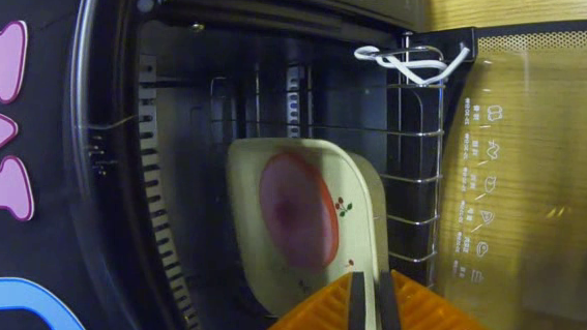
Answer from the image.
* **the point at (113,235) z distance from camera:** 3.6 inches.
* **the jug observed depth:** No jug in this image.
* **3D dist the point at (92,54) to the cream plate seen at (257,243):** 7.2 inches.
